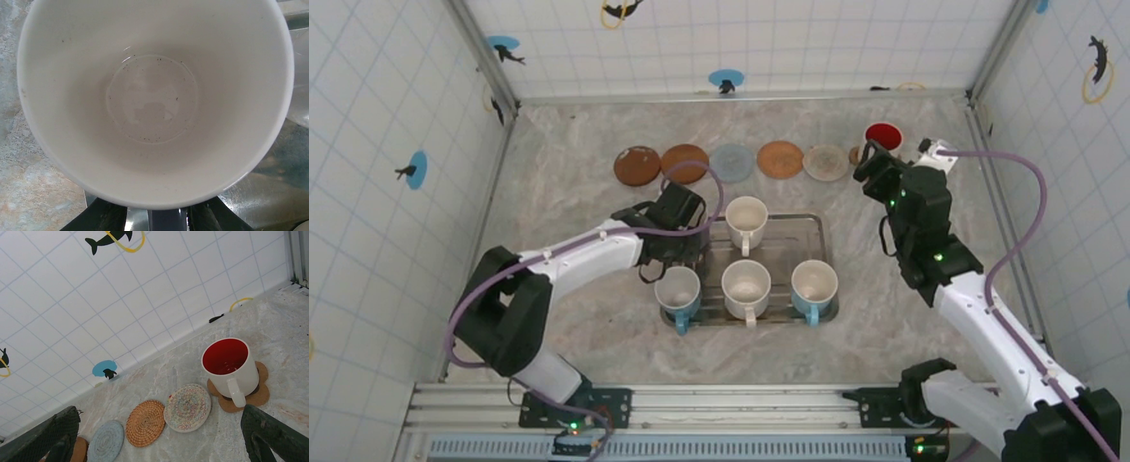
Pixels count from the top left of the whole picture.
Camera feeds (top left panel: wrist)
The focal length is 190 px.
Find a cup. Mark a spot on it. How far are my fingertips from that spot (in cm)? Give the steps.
Where the fingertips would meet: pixel (156, 181), depth ~ 9.6 cm
Cup: pixel (154, 96), depth ~ 13.1 cm
Forward = object depth - fingertip depth = 13.1 - 9.6 = 3.5 cm
Right of the fingertips ~ -0.1 cm
Down from the fingertips ~ -4.7 cm
Total distance = sqrt(forward**2 + right**2 + down**2) = sqrt(3.5**2 + (-0.1)**2 + (-4.7)**2) = 5.9 cm
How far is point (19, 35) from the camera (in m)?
0.140
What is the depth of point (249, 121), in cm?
7.1
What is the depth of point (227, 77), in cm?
9.2
